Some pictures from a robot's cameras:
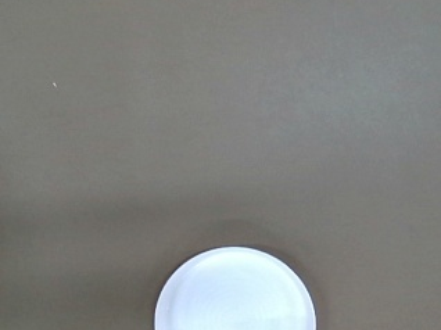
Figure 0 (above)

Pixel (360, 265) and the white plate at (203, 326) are 0.193 meters apart.
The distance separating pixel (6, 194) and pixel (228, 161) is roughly 0.259 meters.
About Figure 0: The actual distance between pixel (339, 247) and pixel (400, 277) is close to 0.079 meters.
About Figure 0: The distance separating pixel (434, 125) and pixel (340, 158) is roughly 0.109 meters.
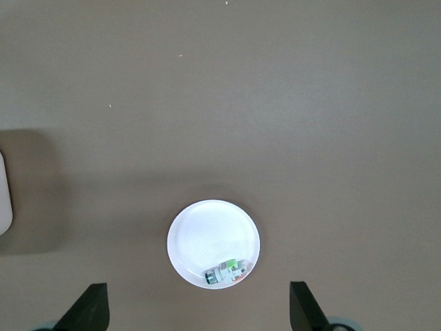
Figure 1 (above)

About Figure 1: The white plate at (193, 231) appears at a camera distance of 0.612 meters.
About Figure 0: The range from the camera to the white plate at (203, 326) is 0.610 meters.
